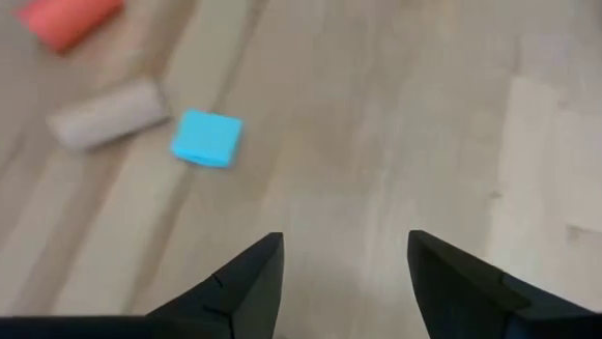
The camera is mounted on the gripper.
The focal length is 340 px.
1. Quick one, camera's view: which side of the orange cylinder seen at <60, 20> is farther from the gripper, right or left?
Left.
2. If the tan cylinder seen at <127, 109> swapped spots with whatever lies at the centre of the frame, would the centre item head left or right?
Left.
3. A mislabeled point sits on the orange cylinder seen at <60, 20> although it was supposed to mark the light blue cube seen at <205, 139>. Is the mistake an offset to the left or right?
Left.
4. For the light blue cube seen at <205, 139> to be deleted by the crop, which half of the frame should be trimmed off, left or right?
Left.
